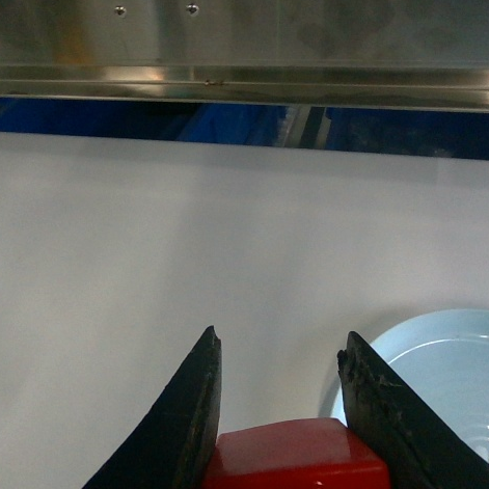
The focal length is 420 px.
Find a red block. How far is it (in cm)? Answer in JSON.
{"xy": [296, 452], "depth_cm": 7.8}
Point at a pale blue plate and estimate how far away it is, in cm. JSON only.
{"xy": [484, 374], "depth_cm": 26.4}
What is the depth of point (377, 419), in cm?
7.6
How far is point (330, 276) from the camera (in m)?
0.326
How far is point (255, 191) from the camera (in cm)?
39.0
